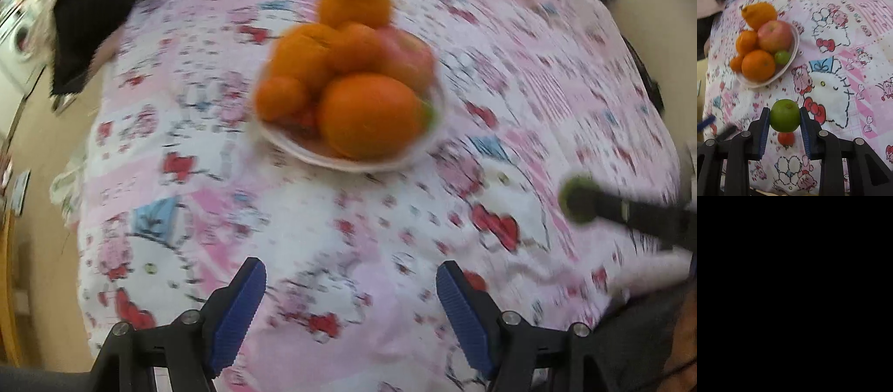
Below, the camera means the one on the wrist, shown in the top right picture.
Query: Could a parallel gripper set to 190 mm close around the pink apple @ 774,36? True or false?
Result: True
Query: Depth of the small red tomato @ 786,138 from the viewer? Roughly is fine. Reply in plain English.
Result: Its depth is about 197 mm.
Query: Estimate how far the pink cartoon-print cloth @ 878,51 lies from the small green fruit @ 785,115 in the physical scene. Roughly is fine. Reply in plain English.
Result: It's about 206 mm.
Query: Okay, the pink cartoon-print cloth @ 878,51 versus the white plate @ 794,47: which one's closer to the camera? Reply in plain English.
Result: It looks like the pink cartoon-print cloth is nearer.
